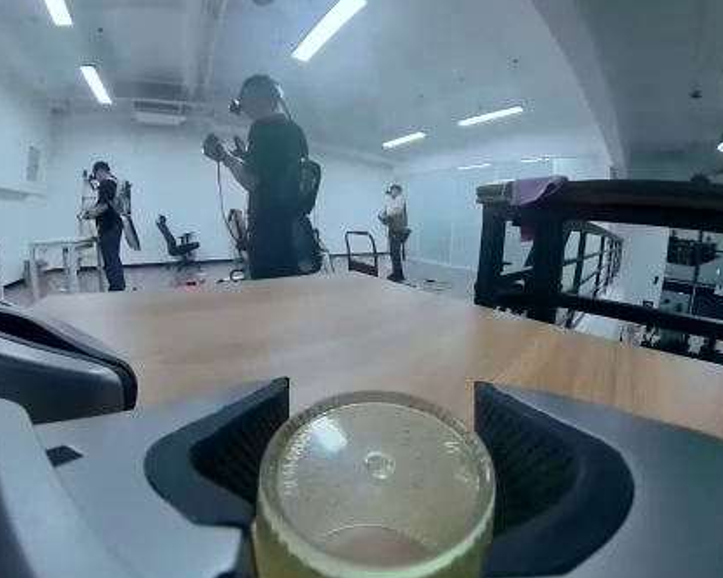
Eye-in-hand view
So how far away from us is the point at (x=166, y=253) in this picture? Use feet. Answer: 15.3
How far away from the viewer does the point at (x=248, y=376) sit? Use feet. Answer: 0.8
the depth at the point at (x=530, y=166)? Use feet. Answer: 12.8
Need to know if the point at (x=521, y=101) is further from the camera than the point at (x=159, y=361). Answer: Yes.
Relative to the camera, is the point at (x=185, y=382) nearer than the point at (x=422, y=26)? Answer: Yes.
